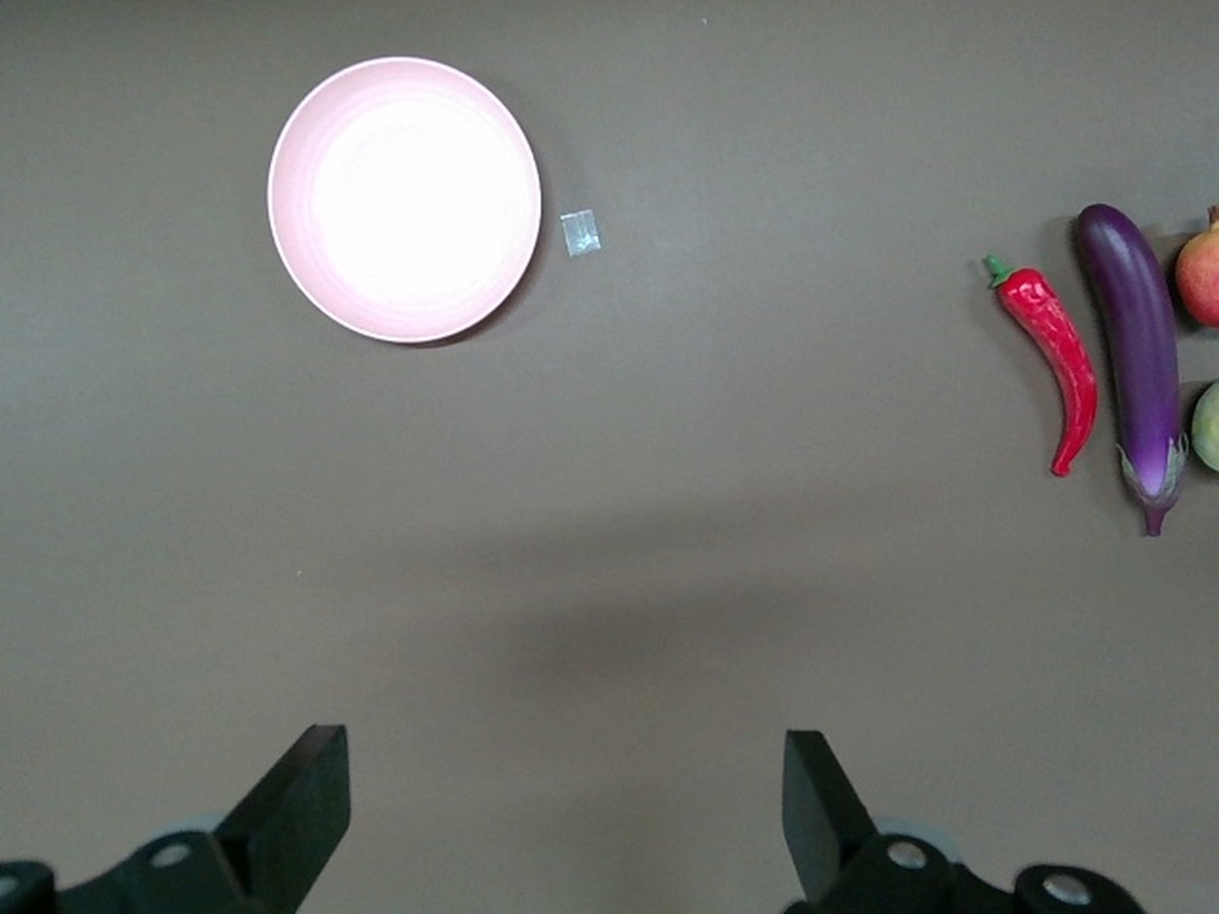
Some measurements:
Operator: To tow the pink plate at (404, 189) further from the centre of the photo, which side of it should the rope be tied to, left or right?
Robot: left
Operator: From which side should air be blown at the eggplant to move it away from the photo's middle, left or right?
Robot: left
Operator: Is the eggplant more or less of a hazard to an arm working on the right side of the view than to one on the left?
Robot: more
